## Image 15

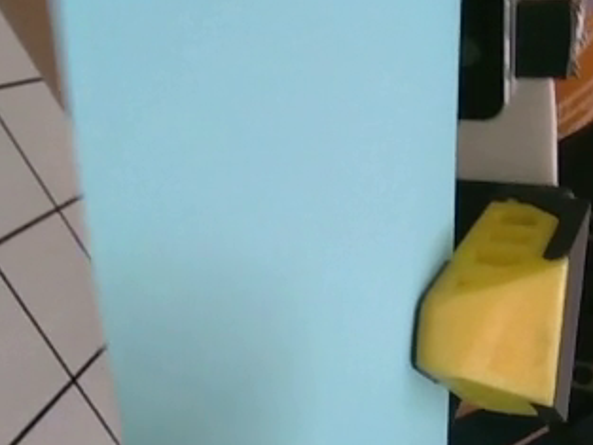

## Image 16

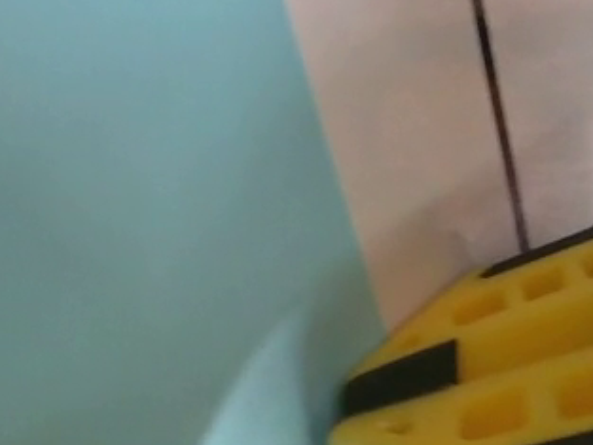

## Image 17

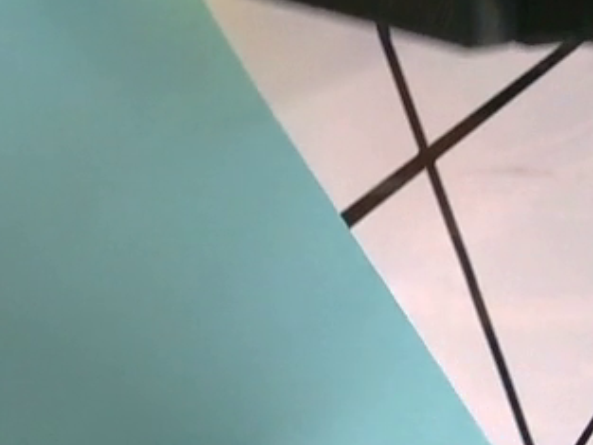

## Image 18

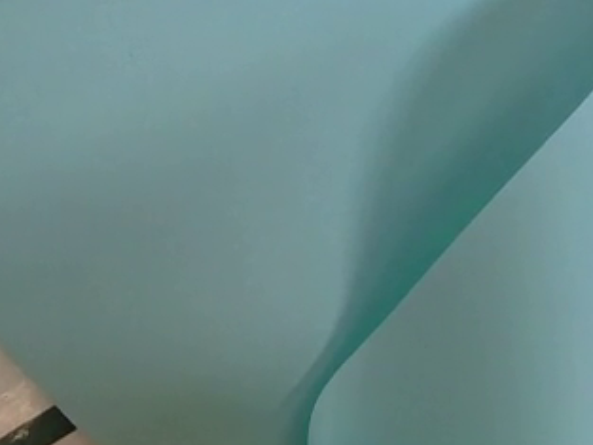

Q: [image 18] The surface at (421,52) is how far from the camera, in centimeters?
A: 10
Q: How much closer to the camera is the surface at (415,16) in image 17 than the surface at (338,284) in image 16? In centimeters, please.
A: 5
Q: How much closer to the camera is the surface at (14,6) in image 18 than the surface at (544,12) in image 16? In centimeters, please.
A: 7
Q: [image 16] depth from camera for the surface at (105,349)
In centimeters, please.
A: 10
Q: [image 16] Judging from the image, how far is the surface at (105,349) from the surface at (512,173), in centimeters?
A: 10
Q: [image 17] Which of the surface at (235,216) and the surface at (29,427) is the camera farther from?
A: surface at (235,216)
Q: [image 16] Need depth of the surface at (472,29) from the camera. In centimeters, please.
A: 15
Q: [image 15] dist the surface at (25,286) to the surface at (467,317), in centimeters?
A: 39
